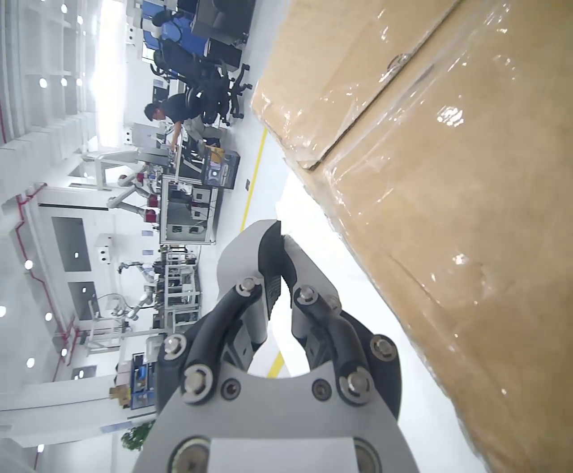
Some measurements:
Seen from the camera, point (256, 135) lies at a depth of 8 ft.
The camera is separated from point (117, 444) by 16 ft.
Point (110, 84) lies at roughly 19 ft from the camera.
From where the picture was taken, point (178, 270) is about 18 ft away.
The range from the camera to point (87, 182) is 23 ft.
Looking through the camera, point (100, 369) is about 19 ft away.
The 3D distance between point (87, 182) and point (100, 369) comes to 19 ft.
